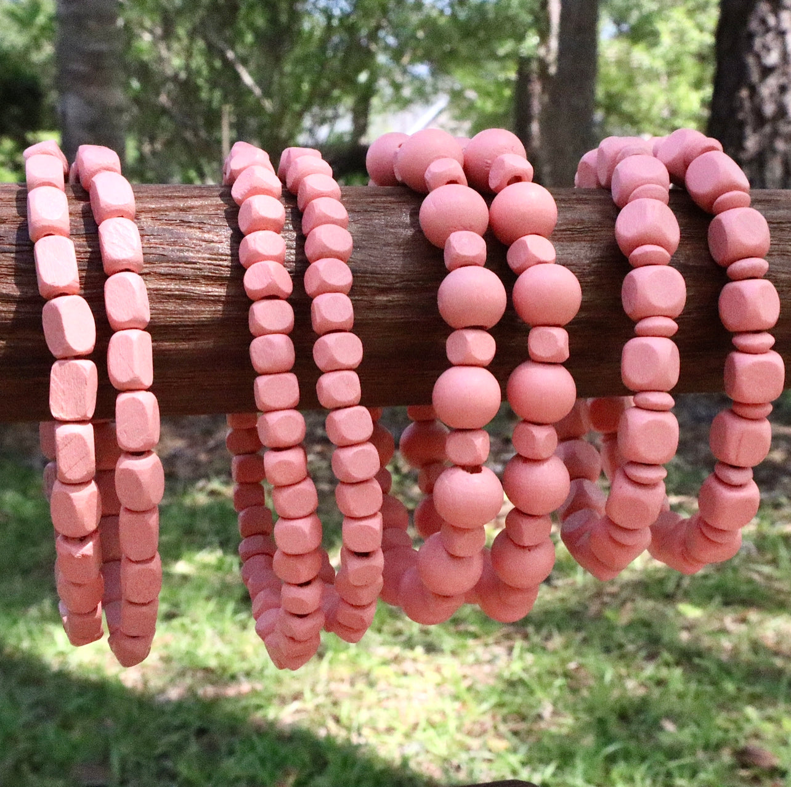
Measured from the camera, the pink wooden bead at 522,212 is 18.6 cm away.
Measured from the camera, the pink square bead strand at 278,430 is 18.5 cm away.
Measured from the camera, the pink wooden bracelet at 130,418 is 17.7 cm away.
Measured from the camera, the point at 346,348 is 18.3 cm away.
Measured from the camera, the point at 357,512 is 18.7 cm away.
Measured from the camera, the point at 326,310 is 18.2 cm away.
